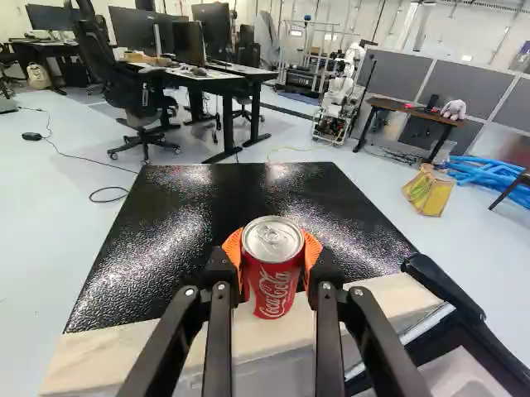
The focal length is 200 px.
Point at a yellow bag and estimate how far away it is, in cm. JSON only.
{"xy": [427, 192], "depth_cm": 173.7}
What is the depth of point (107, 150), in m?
1.992
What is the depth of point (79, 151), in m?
1.908
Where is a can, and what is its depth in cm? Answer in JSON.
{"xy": [271, 239], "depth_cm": 17.2}
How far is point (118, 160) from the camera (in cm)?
187.3
